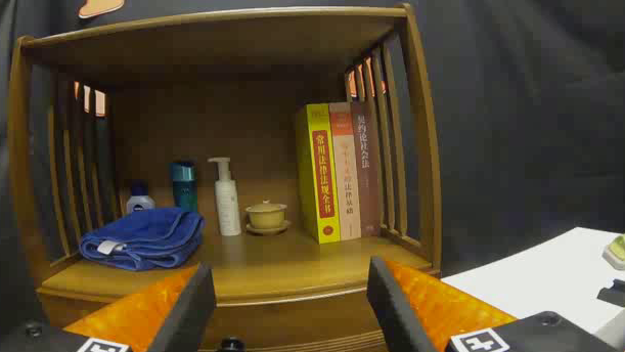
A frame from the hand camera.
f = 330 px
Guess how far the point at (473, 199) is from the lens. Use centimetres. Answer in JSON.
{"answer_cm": 135.4}

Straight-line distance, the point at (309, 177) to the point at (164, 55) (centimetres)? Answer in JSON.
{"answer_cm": 38.3}

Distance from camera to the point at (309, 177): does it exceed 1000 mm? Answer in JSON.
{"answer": false}

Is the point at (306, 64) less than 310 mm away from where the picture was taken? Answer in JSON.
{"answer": false}

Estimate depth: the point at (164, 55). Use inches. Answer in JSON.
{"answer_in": 19.9}

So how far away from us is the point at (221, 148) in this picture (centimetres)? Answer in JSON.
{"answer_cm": 78.7}

